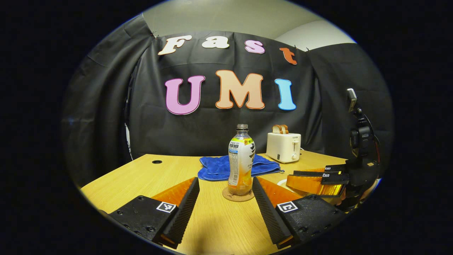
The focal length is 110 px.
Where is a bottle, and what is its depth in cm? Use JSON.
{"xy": [241, 147], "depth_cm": 22.8}
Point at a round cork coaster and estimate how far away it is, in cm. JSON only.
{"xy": [233, 197], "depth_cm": 23.6}
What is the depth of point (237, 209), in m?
0.190
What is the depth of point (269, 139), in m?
0.625
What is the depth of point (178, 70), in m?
0.665
